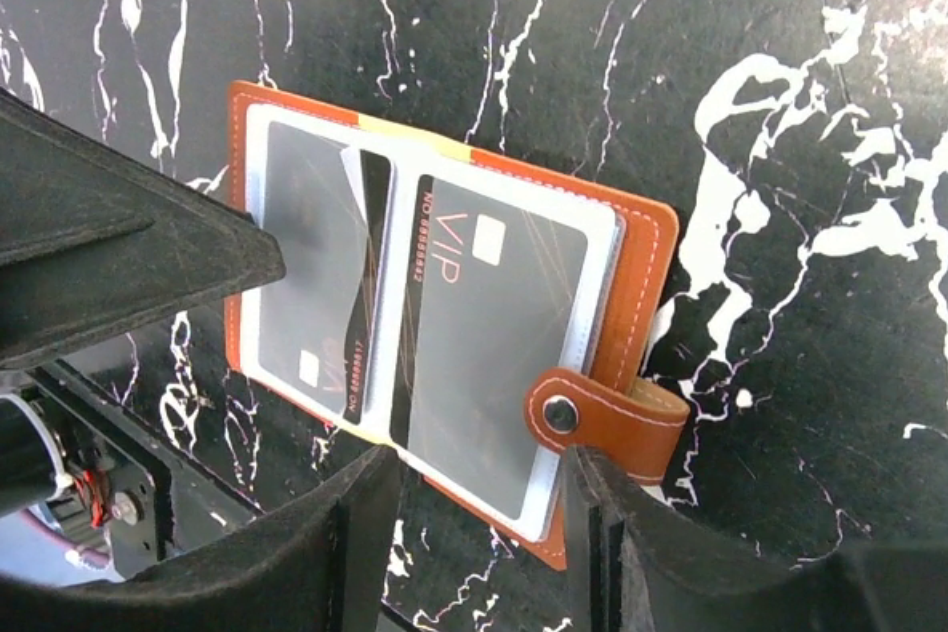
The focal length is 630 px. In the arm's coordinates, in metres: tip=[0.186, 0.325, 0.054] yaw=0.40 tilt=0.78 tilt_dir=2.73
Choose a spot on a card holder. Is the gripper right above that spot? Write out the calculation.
Card holder: at (610, 410)
Where the gripper would land: (532, 423)
Error right in the picture ≈ 0.025 m
Error up in the picture ≈ 0.012 m
Picture right, in the arm's axes = (cos(yaw), sin(yaw)) = (cos(0.40), sin(0.40)) = (0.921, 0.389)
Picture up, in the arm's axes = (-sin(yaw), cos(yaw)) = (-0.389, 0.921)
Move = error right × picture right + error up × picture up = 0.025 × (0.921, 0.389) + 0.012 × (-0.389, 0.921) = (0.018, 0.021) m
Goal = tip + move = (0.186, 0.325) + (0.018, 0.021) = (0.204, 0.346) m
Distance to move = √(0.018² + 0.021²) = 0.028 m
Lined up (within 0.02 m)? 0.028 ≥ 0.02, so no
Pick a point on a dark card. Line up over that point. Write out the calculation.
Dark card: at (497, 268)
Where the gripper would land: (532, 423)
Error right in the picture ≈ -0.012 m
Error up in the picture ≈ 0.041 m
Picture right, in the arm's axes = (cos(yaw), sin(yaw)) = (cos(0.40), sin(0.40)) = (0.921, 0.389)
Picture up, in the arm's axes = (-sin(yaw), cos(yaw)) = (-0.389, 0.921)
Move = error right × picture right + error up × picture up = -0.012 × (0.921, 0.389) + 0.041 × (-0.389, 0.921) = (-0.027, 0.033) m
Goal = tip + move = (0.186, 0.325) + (-0.027, 0.033) = (0.159, 0.358) m
Distance to move = √((-0.027)² + 0.033²) = 0.043 m
Lined up to begin with (within 0.02 m)? 0.043 ≥ 0.02, so no
